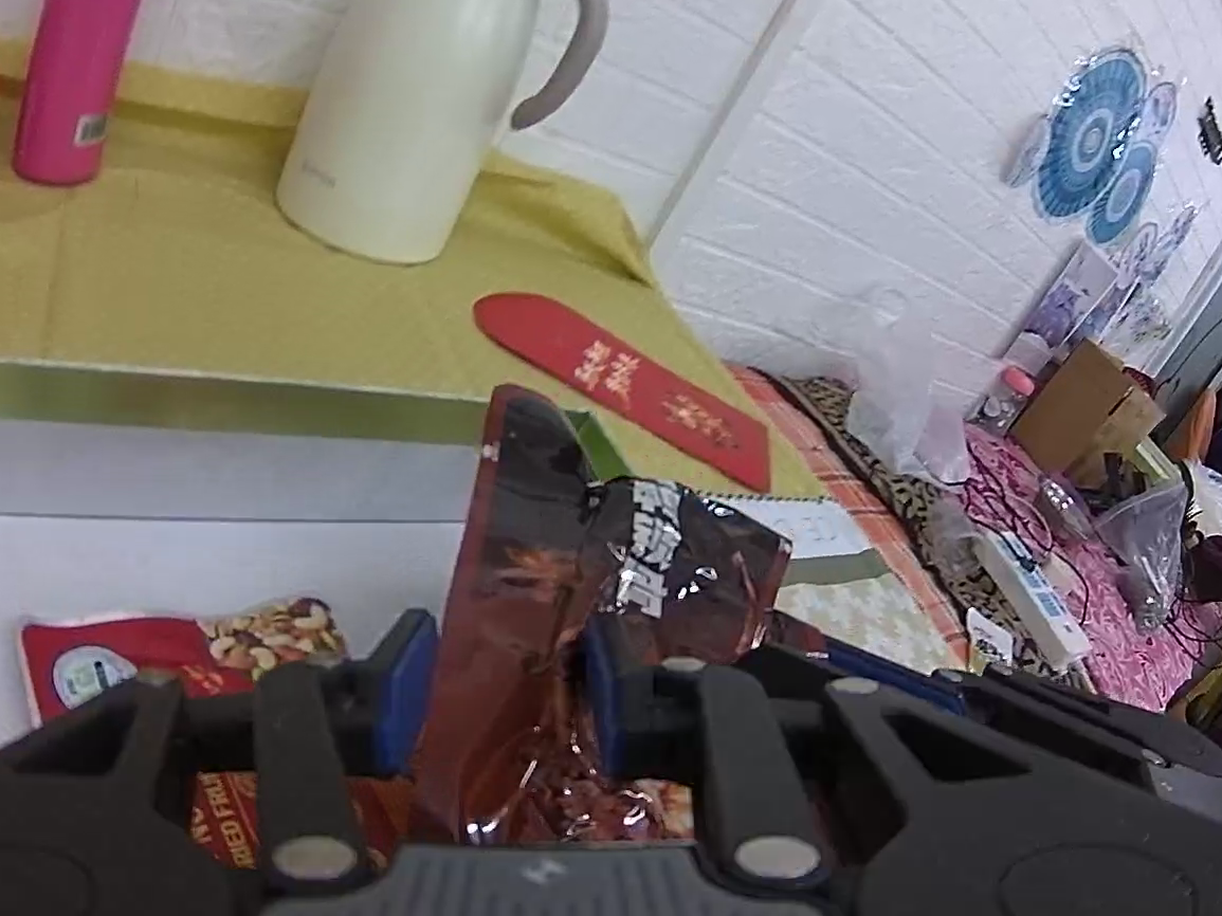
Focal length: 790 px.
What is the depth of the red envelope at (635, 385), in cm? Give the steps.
True size ~ 23.0 cm
Edge pixels: (482, 297), (771, 464)
Size in the image = sqrt((771 - 482)**2 + (464 - 297)**2) = 334 px
Distance = focal length * true size / size in the image = 790 * 23.0 / 334 = 54.4 cm
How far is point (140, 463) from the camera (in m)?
0.241
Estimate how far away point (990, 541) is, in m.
0.799
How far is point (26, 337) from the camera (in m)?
0.299
